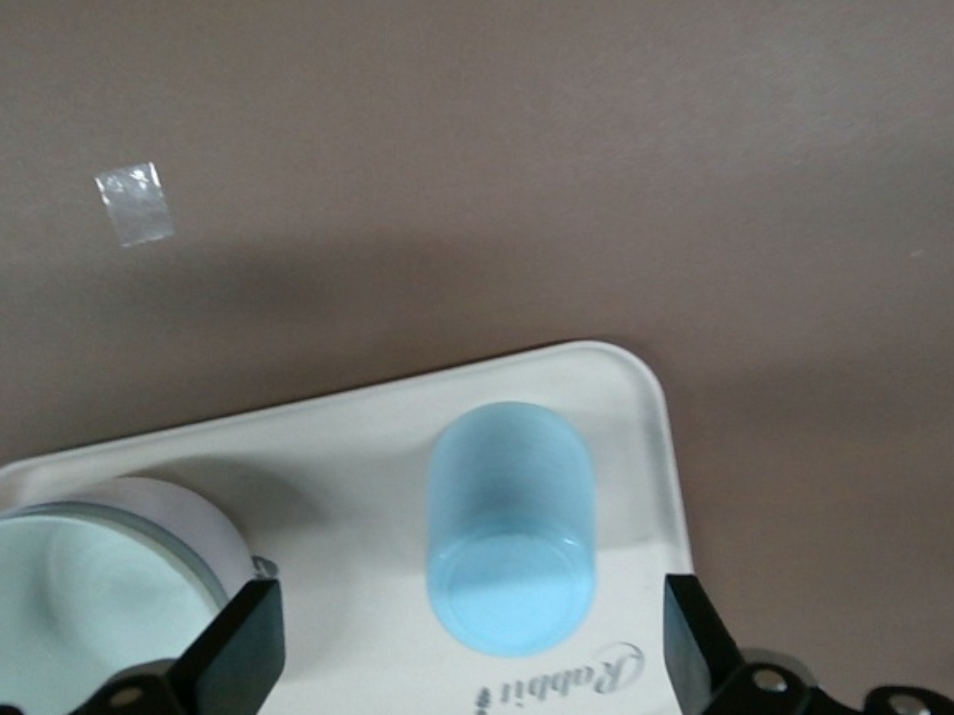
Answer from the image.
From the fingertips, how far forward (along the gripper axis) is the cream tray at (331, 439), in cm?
Still 12.1 cm.
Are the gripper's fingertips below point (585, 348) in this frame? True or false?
True.
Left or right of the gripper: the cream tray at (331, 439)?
I'm going with left.
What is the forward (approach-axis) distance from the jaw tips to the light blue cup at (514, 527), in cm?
3.5 cm forward.
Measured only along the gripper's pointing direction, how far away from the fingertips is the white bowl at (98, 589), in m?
Something like 0.110 m.
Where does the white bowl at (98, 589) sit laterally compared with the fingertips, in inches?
It's 6.8 in left.
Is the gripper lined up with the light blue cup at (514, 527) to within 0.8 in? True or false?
True
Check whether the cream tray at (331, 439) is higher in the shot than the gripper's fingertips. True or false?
True.
